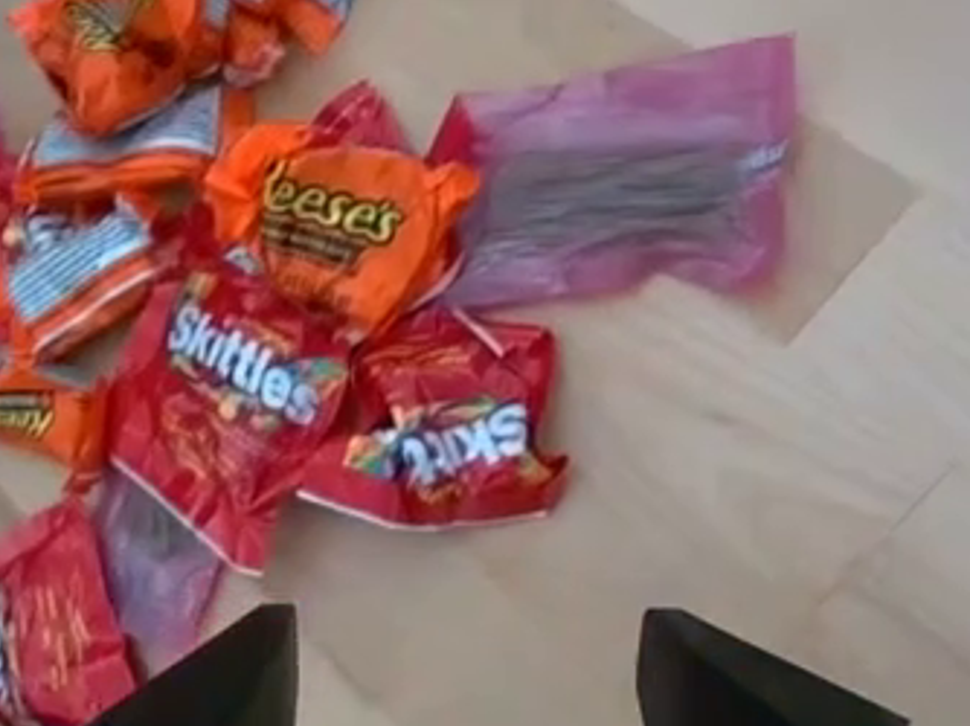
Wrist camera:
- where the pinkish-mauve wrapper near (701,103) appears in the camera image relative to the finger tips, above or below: above
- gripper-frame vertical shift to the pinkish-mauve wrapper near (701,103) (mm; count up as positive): 60
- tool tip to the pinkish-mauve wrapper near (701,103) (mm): 185
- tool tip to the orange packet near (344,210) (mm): 165
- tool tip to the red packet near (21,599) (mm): 227
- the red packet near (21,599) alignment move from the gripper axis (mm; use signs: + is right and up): [-127, -86]
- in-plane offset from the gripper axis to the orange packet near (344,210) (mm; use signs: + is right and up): [-22, 34]
